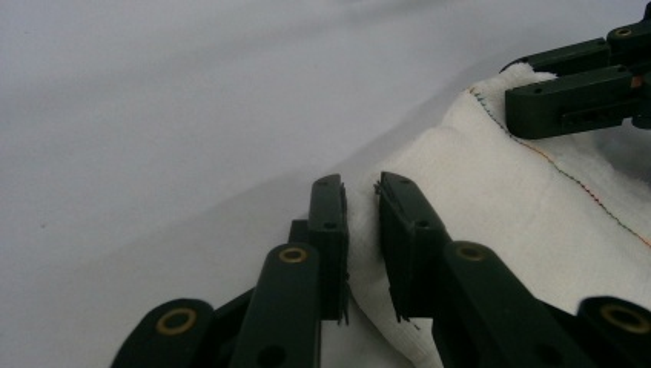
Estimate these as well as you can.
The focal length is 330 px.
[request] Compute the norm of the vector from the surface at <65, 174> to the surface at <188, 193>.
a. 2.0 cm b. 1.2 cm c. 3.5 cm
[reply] c
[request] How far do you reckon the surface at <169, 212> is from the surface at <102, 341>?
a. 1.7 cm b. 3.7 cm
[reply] b
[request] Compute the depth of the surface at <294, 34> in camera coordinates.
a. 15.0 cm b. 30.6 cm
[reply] a
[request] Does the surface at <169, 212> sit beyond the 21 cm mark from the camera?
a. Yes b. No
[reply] b
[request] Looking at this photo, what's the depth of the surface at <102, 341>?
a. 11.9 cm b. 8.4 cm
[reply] b
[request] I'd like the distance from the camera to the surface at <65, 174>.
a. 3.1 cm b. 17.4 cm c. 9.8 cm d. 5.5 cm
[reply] c
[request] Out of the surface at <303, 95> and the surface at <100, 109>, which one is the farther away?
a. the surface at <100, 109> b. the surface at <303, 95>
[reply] b
